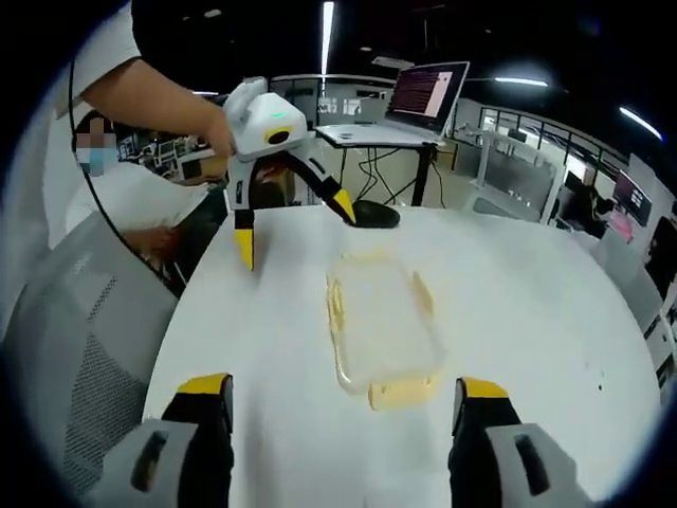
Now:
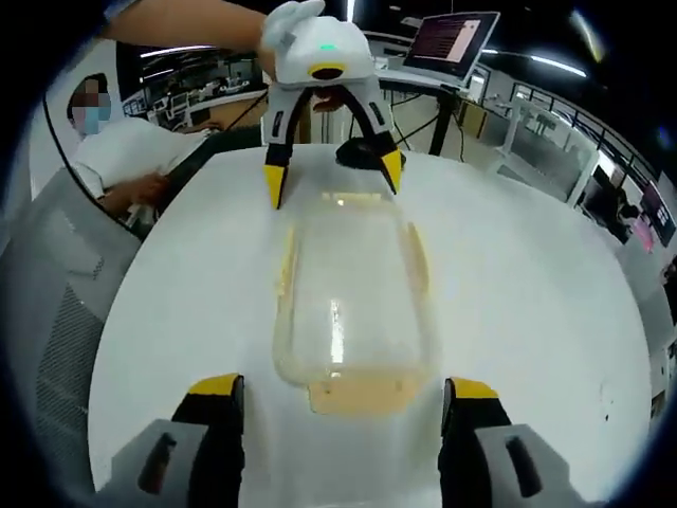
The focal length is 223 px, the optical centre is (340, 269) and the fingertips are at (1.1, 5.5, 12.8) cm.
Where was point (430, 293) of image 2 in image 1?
[434, 315]
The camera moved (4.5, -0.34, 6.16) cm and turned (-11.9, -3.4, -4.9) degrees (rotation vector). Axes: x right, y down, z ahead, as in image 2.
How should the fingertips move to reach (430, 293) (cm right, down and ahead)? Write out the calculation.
In image 1: (434, 315)
Lens distortion: too large to triangulate
Depth by eye ≈ 17.4 cm
Right of the camera ≈ 7.5 cm
Down from the camera ≈ 2.0 cm
Offset = (right, down, depth) − fingertips = (7.5, 2.0, 17.4) − (1.1, 5.5, 12.8) = (6.4, -3.5, 4.6) cm
Between the fingers? no
